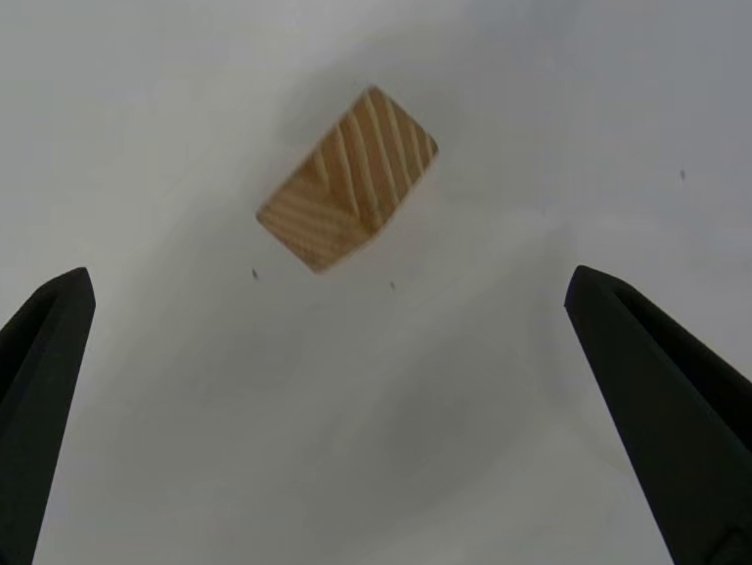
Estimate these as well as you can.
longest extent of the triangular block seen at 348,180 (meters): 0.048
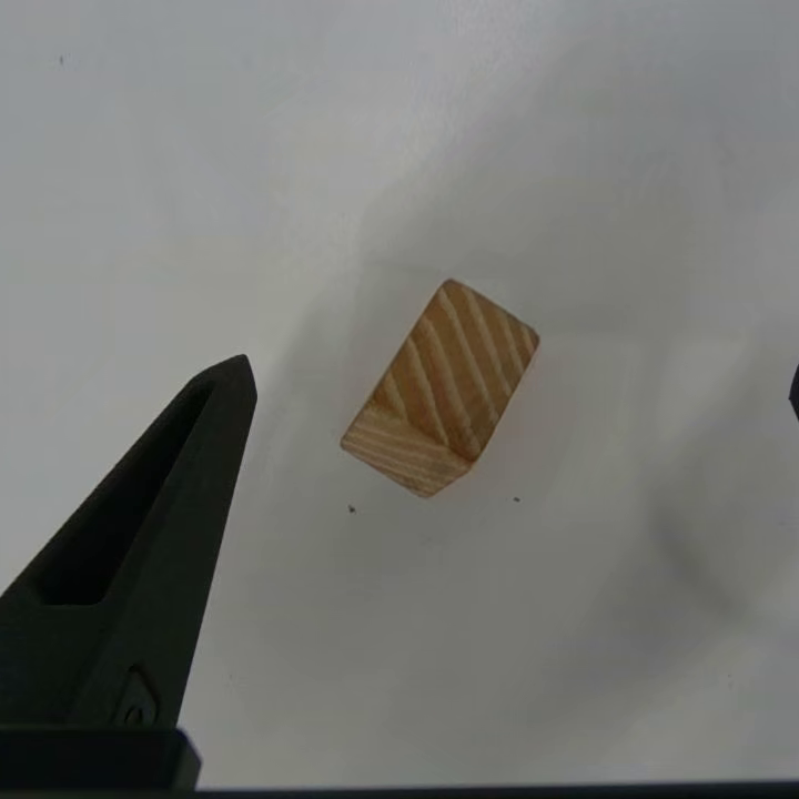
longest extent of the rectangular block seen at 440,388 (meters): 0.047
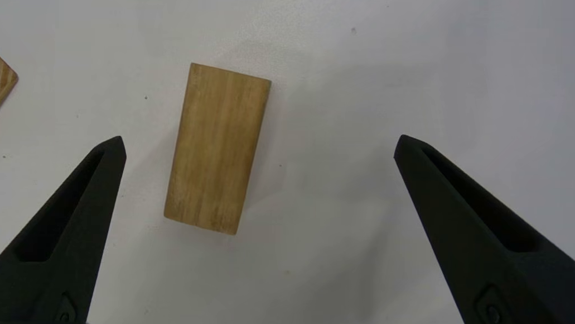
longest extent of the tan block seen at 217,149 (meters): 0.058
